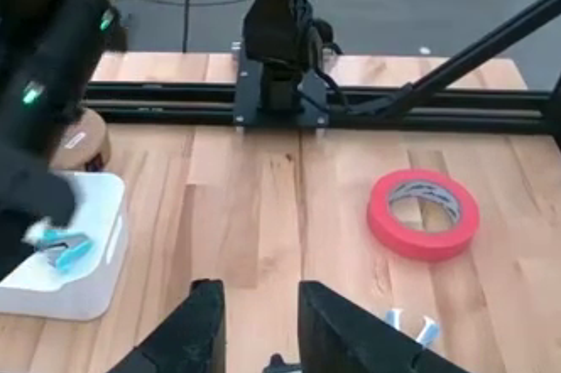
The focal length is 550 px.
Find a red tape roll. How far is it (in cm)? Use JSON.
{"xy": [409, 183], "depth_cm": 64.0}
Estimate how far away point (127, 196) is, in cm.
67.2
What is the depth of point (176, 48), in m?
2.49
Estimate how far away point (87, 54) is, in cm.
28.9
